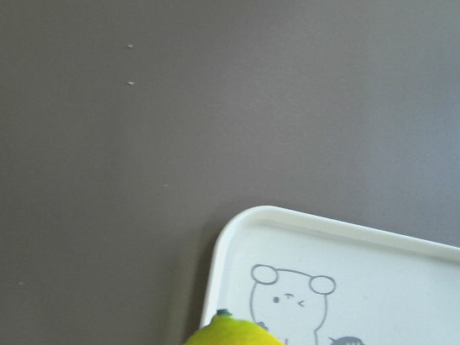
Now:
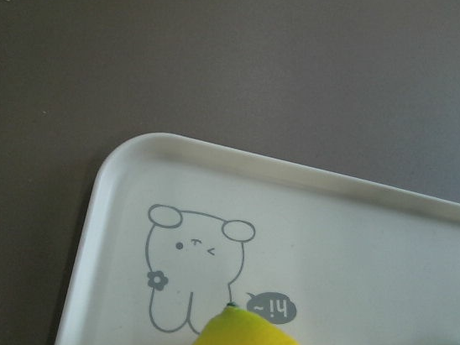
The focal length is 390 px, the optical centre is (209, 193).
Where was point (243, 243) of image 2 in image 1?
[325, 295]
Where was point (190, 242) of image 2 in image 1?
[285, 296]
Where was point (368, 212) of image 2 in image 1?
[425, 265]
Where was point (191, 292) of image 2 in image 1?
[286, 339]
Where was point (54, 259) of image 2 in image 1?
[181, 313]
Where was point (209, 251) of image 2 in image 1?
[299, 303]
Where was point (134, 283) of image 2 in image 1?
hidden
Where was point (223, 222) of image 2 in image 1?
[310, 277]
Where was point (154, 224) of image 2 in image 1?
[256, 282]
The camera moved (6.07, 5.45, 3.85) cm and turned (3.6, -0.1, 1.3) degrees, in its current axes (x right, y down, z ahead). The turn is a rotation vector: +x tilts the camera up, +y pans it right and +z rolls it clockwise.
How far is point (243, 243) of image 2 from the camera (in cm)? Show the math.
In image 1: (325, 295)
Lens distortion: small
Without the rotation = (325, 295) rotated by (-3.6, 0.1, -1.3) degrees = (331, 319)
Disparity in x = 331 − 243 = 88 px
Pixels from centre = 331 − 209 = 122 px
Depth = (focal length × move right − pixels from centre × move ahead) ÷ disparity = (390 × 6.07 − 122 × 3.85) ÷ 88 = (2367.3 − 469.7) ÷ 88 = 1897.6 ÷ 88 = 21.6 cm
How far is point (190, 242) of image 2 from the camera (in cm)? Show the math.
In image 1: (285, 296)
Lens distortion: small
Without the rotation = (285, 296) rotated by (-3.6, 0.1, -1.3) degrees = (290, 321)
Disparity in x = 290 − 190 = 100 px
Pixels from centre = 290 − 209 = 81 px
Depth = (focal length × move right − pixels from centre × move ahead) ÷ disparity = (390 × 6.07 − 81 × 3.85) ÷ 100 = (2367.3 − 311.85) ÷ 100 = 2055.45 ÷ 100 = 20.6 cm
